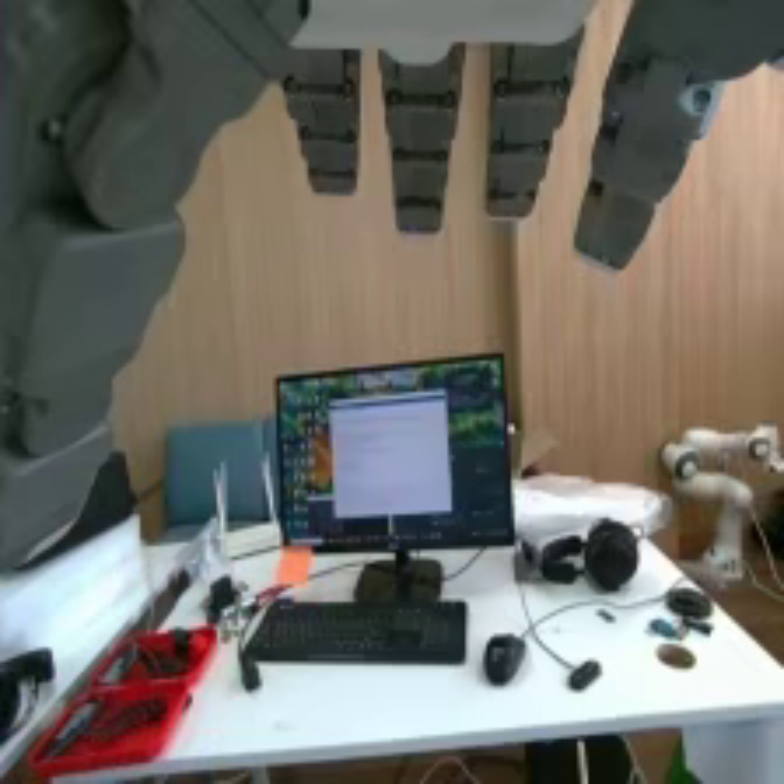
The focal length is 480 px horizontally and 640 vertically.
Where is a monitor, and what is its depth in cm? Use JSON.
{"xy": [393, 460], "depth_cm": 110.6}
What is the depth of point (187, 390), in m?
2.720
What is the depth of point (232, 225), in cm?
266.6
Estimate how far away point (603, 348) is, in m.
2.566
